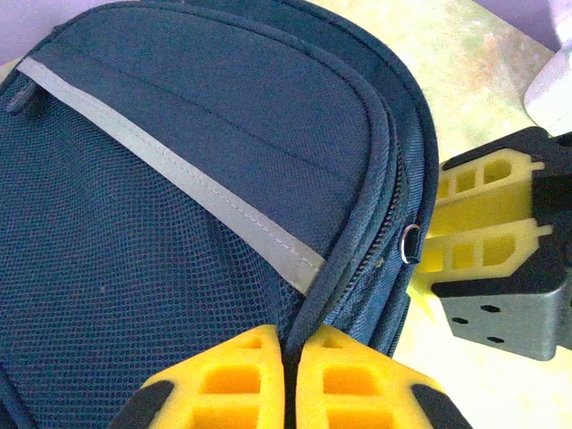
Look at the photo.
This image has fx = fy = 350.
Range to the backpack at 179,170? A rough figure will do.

about 13 centimeters

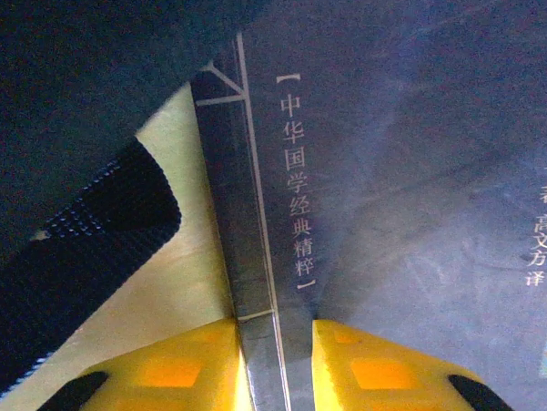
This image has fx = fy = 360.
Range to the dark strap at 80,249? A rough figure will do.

about 6 centimeters

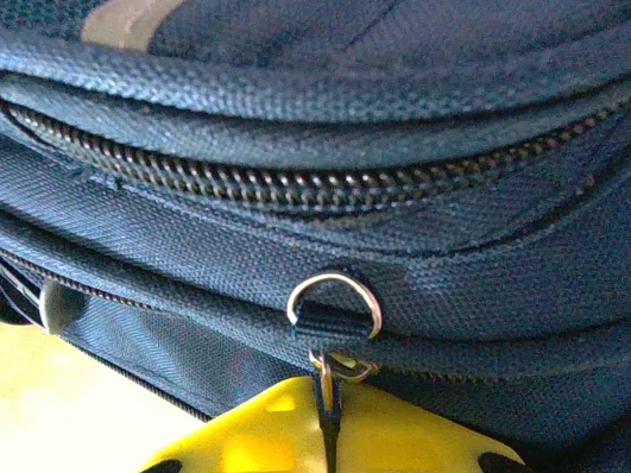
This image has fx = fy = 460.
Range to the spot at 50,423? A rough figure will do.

about 20 centimeters

